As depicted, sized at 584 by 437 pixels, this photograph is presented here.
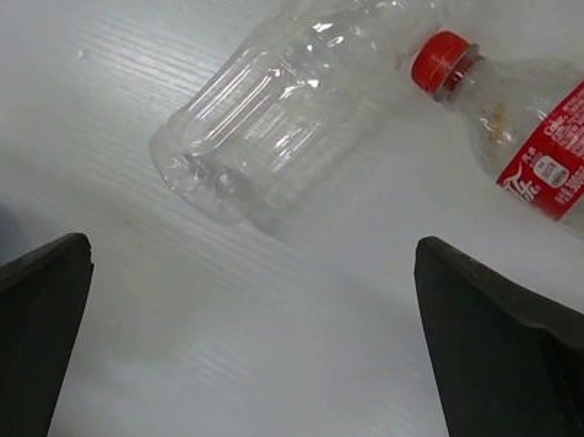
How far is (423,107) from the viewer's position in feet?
0.966

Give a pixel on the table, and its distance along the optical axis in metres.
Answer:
[254, 252], 0.319 metres

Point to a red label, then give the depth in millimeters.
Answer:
[571, 165], 230 millimeters

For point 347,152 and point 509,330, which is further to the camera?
point 347,152

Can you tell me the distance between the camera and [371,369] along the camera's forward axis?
12.04 inches

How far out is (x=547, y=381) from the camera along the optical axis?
3.18 inches

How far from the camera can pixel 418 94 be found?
295 millimetres

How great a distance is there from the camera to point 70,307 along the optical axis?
13.7 cm

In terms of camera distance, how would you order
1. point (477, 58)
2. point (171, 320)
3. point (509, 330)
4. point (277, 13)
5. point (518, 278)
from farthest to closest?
point (171, 320) > point (277, 13) > point (518, 278) > point (477, 58) > point (509, 330)

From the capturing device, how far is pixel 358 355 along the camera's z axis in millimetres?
307

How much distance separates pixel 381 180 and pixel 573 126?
0.100 m

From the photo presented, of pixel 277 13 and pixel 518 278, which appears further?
pixel 277 13

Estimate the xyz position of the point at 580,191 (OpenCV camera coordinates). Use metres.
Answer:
(0.116, -0.011, 0.231)

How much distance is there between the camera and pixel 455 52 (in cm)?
26.5

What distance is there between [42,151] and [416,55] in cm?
23.3

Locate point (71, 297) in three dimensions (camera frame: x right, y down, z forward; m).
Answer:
(-0.053, 0.019, 0.136)

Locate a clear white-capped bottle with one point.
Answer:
[305, 78]

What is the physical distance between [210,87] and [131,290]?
0.421 feet

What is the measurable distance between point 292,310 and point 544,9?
202mm

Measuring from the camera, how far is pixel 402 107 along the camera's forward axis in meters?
0.297
